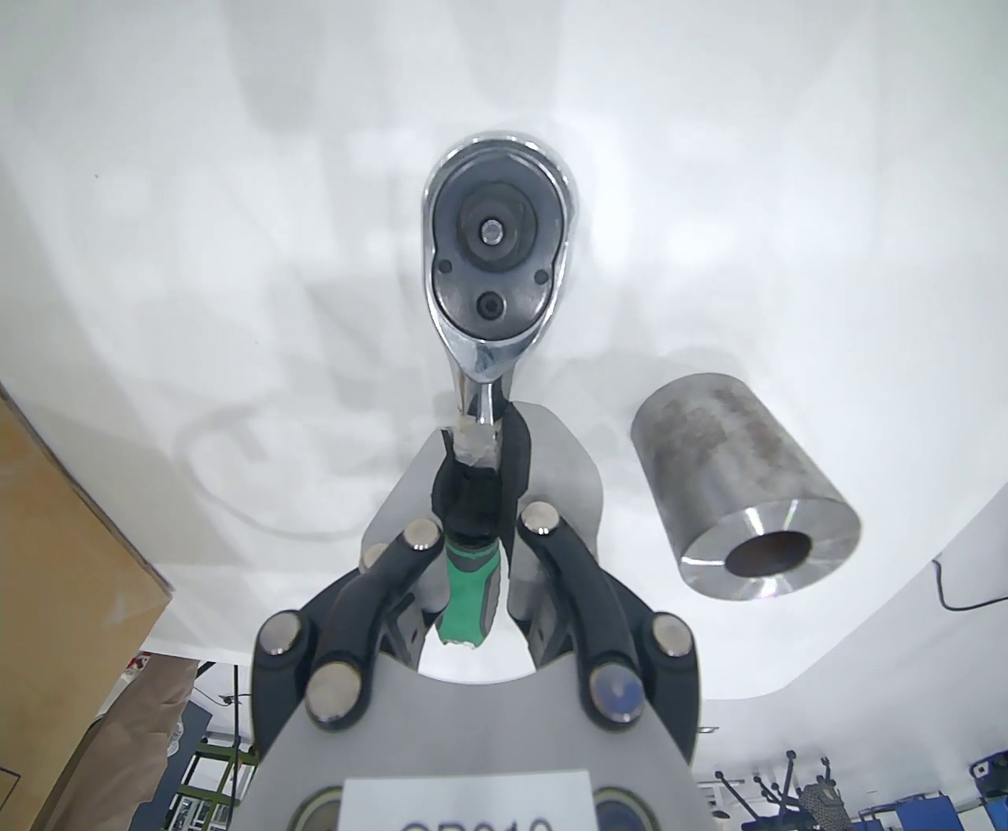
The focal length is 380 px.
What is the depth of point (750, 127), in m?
0.075
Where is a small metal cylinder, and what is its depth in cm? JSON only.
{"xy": [754, 520], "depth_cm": 7.8}
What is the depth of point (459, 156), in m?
0.079
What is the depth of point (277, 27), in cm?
6.9
